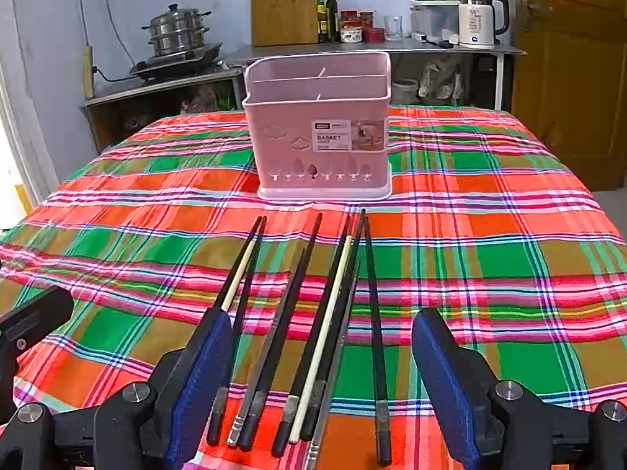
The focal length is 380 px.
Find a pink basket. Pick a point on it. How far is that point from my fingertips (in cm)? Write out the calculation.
Where the fingertips would meet: at (321, 325), depth ~ 12.9 cm
Pink basket: at (315, 113), depth ~ 35.8 cm
Forward = object depth - fingertip depth = 35.8 - 12.9 = 22.9 cm
Right of the fingertips ~ -0.3 cm
Down from the fingertips ~ -14.0 cm
Total distance = sqrt(forward**2 + right**2 + down**2) = sqrt(22.9**2 + (-0.3)**2 + (-14.0)**2) = 26.8 cm
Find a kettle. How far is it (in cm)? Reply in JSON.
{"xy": [477, 26], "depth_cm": 122.8}
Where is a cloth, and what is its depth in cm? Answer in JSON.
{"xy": [484, 230], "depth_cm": 32.6}
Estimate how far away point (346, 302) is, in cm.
27.3
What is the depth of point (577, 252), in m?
0.28
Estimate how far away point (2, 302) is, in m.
0.28
